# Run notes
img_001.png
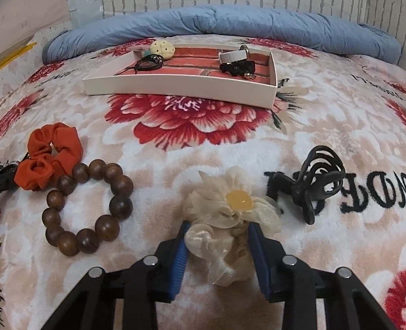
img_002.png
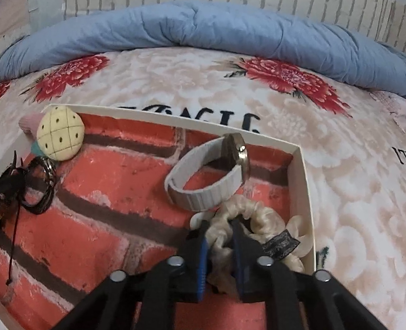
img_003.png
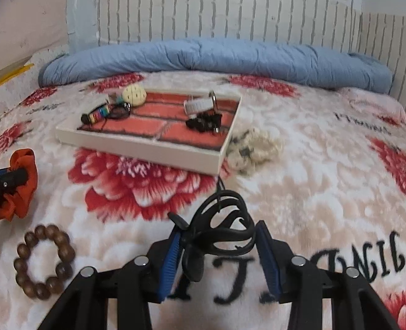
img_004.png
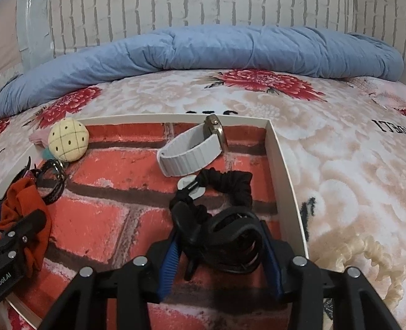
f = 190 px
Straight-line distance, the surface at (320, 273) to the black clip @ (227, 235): 2 in.
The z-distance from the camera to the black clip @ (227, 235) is 3 in.
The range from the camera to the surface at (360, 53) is 17 in.
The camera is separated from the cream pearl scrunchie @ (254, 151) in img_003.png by 10 in.
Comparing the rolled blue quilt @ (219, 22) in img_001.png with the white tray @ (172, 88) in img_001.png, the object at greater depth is the rolled blue quilt.
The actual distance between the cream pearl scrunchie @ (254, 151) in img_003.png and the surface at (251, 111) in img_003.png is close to 7 in.
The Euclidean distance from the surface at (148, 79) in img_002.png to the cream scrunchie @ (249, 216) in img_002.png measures 12 in.
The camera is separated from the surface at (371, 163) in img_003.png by 11 in.
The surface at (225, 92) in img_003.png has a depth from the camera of 20 in.
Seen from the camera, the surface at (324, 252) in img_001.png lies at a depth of 4 in.
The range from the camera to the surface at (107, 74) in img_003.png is 30 in.
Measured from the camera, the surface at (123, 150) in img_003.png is 10 in away.
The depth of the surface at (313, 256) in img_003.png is 6 in.
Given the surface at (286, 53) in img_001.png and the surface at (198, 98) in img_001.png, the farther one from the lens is the surface at (286, 53) in img_001.png.
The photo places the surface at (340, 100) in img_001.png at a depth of 10 in.
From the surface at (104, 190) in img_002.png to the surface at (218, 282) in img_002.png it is 5 in.
